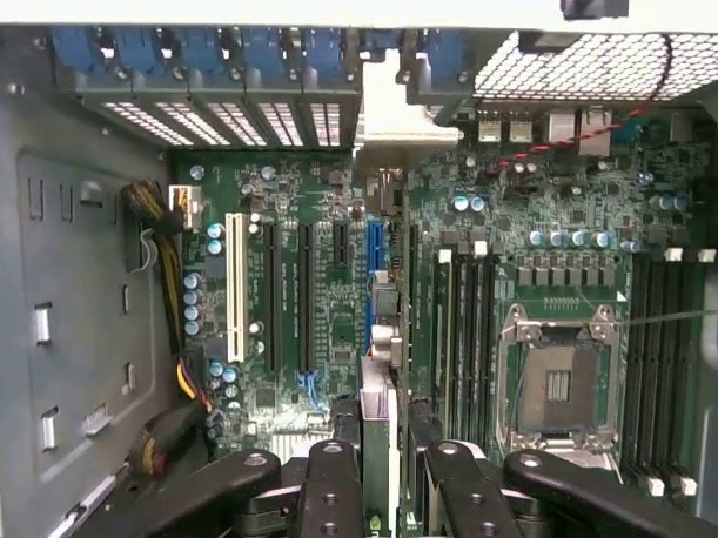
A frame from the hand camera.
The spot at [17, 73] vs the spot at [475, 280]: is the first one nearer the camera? Yes.
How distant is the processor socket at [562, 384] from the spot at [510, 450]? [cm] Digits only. 5.2
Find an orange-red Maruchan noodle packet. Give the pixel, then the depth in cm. Not found.
